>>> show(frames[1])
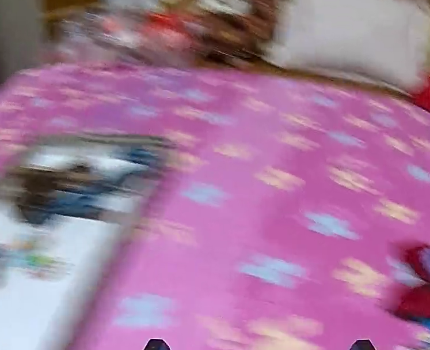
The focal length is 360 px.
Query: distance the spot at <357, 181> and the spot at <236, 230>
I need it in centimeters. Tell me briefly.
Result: ~18.1 cm
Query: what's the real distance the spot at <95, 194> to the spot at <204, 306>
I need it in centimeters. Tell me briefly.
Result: About 19.7 cm, straight-line.
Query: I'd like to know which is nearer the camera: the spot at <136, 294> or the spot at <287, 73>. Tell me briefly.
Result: Pretty sure it's the spot at <136, 294>.
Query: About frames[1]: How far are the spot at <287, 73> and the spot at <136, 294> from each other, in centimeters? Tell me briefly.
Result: That's roughly 77.3 cm.
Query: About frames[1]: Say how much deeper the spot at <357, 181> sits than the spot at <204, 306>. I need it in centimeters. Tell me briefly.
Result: That's about 14.8 cm.
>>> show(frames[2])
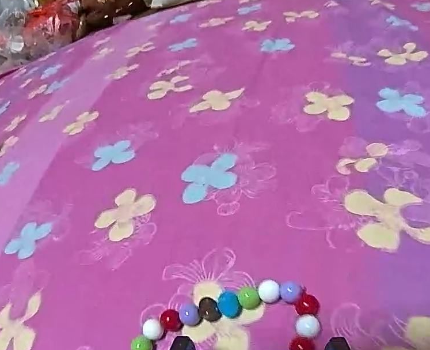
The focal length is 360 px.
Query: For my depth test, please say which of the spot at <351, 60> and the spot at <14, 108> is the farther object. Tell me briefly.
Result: The spot at <14, 108> is further away.
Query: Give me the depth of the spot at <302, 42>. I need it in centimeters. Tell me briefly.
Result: Roughly 34.0 cm.
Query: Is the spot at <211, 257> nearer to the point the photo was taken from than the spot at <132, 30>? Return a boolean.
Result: true
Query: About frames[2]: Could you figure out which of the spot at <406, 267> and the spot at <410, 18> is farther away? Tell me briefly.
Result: It's the spot at <410, 18>.
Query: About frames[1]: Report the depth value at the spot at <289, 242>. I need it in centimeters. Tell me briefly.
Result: Approximately 33.5 cm.
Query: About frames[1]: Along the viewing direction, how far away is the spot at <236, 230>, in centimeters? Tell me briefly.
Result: Looks like 35.1 cm.
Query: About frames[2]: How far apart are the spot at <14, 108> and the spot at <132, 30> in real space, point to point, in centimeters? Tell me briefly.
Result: About 23.7 cm apart.
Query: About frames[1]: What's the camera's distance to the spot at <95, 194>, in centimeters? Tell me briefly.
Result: Roughly 39.6 cm.
